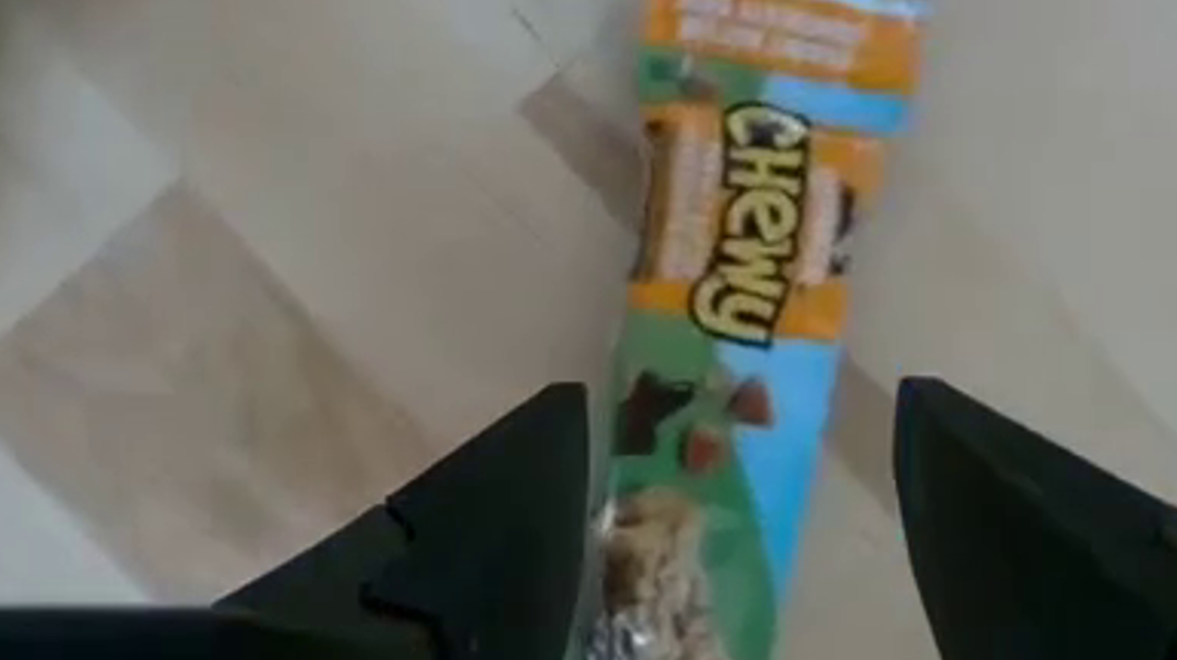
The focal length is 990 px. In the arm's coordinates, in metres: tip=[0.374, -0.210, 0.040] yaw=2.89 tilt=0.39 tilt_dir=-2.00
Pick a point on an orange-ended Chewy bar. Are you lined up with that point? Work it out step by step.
Orange-ended Chewy bar: at (726, 417)
Going straight down, the gripper lands at: (716, 402)
Offset right in the picture: about 0.002 m
Offset up in the picture: about -0.003 m
Picture right, in the arm's axes = (cos(yaw), sin(yaw)) = (cos(2.89), sin(2.89)) = (-0.969, 0.249)
Picture up, in the arm's axes = (-sin(yaw), cos(yaw)) = (-0.249, -0.969)
Move = offset right * picture right + offset up * picture up = 0.002 * (-0.969, 0.249) + (-0.003) * (-0.249, -0.969) = (-0.001, 0.003) m
Target = tip + move = (0.374, -0.210) + (-0.001, 0.003) = (0.373, -0.207) m
Length of the move = sqrt((-0.001)^2 + 0.003^2) = 0.003 m
Lined up (within 0.02 m)? 0.003 < 0.02, so yes
